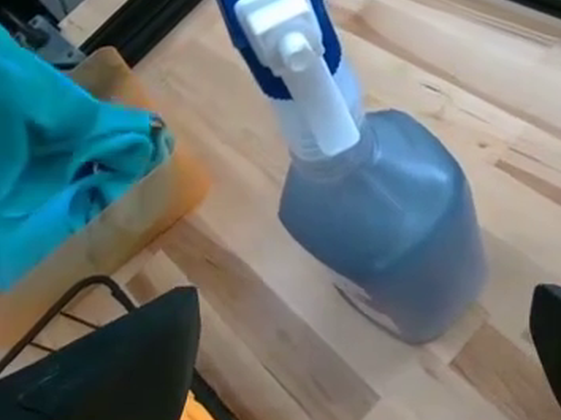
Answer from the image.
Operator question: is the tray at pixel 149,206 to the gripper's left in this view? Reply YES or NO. YES
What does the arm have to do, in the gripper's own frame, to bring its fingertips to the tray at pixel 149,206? left: 6.2 inches, down: 3.4 inches and forward: 12.4 inches
